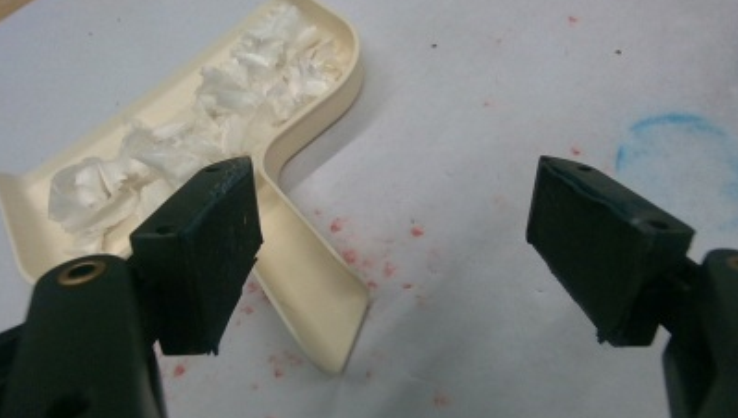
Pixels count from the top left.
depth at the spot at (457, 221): 0.152 m
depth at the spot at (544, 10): 0.188 m
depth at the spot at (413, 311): 0.141 m
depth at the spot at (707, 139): 0.145 m
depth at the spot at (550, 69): 0.173 m
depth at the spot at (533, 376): 0.125 m
